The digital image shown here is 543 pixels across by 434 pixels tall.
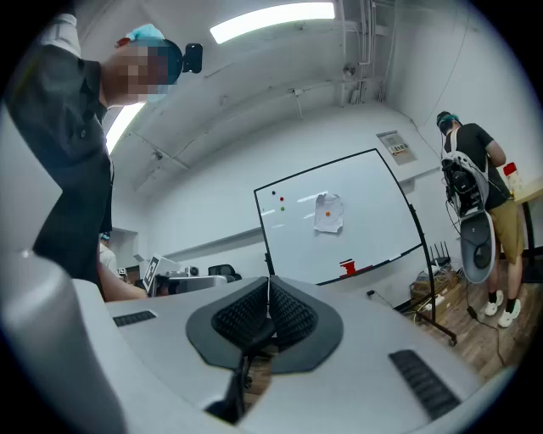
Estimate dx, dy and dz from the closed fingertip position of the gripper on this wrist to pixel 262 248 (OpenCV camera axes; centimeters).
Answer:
(-11.3, 36.8, 146.1)

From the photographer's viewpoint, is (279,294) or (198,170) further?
(198,170)

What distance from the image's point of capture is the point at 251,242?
1.626 meters

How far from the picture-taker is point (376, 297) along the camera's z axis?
3.387ft

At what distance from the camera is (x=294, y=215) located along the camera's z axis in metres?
1.036

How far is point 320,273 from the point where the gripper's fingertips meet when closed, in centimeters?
92.2

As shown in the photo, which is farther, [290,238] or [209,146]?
[209,146]

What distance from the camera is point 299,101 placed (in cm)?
153.4

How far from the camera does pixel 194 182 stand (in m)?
2.085

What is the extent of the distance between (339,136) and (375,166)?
3.034ft

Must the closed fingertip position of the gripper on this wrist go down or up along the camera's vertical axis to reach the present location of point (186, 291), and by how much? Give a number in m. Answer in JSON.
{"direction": "down", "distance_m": 0.047}

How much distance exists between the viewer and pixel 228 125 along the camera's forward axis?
176.1 centimetres

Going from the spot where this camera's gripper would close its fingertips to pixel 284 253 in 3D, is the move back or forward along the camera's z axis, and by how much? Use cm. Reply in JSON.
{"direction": "forward", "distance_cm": 88.0}

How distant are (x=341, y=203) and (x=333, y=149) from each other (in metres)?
0.998

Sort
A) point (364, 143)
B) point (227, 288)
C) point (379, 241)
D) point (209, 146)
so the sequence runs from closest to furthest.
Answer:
1. point (227, 288)
2. point (379, 241)
3. point (364, 143)
4. point (209, 146)

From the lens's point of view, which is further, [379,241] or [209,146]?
[209,146]

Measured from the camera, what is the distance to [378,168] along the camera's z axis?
2.940ft

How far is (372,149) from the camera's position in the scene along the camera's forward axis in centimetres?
94.8

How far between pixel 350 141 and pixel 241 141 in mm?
1720

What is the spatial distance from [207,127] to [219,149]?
1.536ft

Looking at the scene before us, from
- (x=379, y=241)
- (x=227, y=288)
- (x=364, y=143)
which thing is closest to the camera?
(x=227, y=288)

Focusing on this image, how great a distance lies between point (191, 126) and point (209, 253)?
2.024 meters

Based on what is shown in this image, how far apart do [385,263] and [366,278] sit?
1.906ft

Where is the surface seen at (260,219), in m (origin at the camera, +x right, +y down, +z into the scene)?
(-0.100, 0.042, 1.122)

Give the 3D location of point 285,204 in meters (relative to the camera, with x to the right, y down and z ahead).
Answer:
(0.113, -0.090, 1.083)

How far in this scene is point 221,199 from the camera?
180.1cm

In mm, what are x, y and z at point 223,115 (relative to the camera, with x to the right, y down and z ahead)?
(-757, -1553, 1627)
